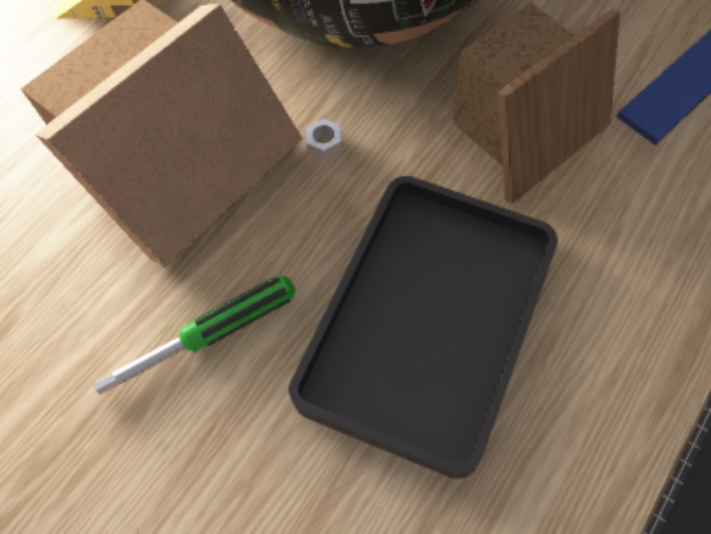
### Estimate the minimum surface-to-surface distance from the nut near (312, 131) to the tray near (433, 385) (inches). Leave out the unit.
1.6

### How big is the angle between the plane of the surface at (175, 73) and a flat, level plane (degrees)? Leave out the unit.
59

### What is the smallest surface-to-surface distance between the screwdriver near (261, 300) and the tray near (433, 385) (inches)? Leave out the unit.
0.8

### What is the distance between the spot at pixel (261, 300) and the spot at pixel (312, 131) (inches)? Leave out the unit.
4.2

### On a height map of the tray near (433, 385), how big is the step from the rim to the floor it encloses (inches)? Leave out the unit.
0.4

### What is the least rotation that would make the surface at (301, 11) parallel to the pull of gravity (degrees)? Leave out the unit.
15

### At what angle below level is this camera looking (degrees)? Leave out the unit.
63

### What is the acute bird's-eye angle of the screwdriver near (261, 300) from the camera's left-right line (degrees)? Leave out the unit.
30

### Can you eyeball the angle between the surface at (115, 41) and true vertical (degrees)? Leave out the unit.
90

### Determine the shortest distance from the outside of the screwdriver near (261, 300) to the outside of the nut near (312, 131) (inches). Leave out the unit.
3.1

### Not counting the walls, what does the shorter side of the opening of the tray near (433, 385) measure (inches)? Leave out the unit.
3.3

